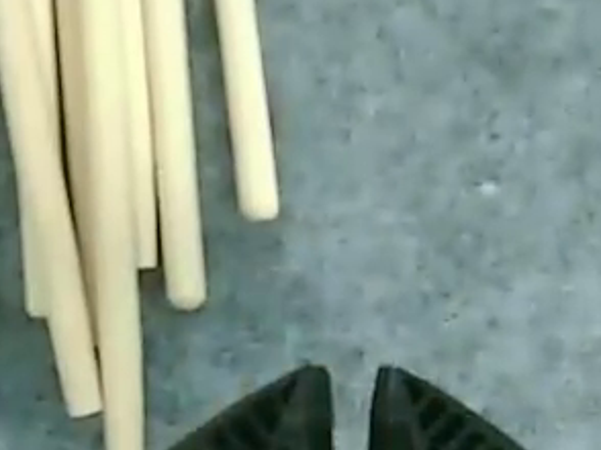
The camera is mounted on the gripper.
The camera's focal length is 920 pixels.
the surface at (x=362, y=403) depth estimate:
136mm
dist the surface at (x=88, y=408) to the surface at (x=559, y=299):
70mm
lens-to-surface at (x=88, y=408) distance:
131mm
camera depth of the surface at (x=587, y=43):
139mm
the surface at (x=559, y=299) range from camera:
138mm
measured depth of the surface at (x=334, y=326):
136mm
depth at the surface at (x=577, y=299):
138mm
